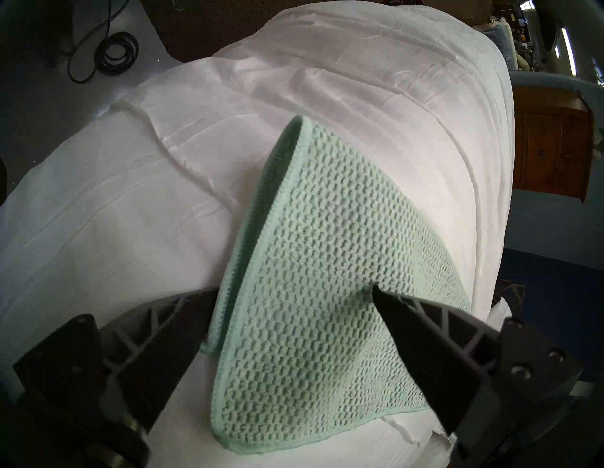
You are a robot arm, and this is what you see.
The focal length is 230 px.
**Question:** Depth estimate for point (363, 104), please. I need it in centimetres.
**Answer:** 19.5

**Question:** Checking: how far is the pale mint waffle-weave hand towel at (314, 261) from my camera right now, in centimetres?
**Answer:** 10.4

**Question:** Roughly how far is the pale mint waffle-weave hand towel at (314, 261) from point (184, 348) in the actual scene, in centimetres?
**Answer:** 6.2

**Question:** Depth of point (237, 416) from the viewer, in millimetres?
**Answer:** 87

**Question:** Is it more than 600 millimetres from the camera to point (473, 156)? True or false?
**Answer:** false

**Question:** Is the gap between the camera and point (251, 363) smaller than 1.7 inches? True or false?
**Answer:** false

